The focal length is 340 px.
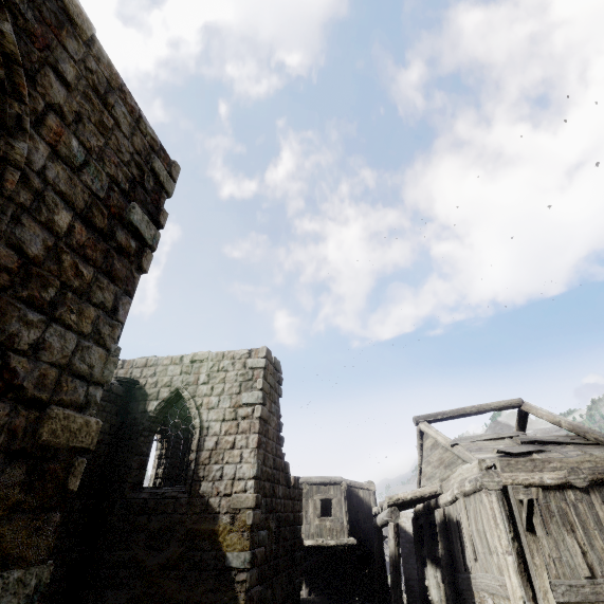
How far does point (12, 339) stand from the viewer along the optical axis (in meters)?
3.17

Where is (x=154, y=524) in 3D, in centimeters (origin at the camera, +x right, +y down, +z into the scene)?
(-414, 630, 982)

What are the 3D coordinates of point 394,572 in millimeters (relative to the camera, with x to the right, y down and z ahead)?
(3400, 9926, 12313)

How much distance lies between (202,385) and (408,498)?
9.48m

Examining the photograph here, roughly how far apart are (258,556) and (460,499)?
22.8ft

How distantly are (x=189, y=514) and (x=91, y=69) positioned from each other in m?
10.4

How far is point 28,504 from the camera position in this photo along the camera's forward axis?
10.4 ft

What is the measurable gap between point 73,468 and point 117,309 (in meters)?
1.84

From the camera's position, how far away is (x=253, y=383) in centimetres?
1134

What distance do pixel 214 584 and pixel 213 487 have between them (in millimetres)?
2211

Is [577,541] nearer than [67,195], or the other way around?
[67,195]

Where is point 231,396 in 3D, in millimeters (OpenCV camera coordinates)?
(-2310, 3108, 11300)

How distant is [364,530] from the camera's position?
20414mm

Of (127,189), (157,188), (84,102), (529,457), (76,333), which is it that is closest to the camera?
(76,333)

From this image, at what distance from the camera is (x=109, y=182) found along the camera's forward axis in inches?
180

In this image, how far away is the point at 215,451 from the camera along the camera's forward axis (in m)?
10.5

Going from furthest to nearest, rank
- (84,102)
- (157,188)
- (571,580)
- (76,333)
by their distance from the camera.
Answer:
1. (571,580)
2. (157,188)
3. (84,102)
4. (76,333)

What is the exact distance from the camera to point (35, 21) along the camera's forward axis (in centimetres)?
371

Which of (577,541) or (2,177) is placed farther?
(577,541)

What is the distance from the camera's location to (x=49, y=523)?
334 cm

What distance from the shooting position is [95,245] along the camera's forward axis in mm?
4229

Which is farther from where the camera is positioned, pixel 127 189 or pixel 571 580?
pixel 571 580

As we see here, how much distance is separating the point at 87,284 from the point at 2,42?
2378 mm
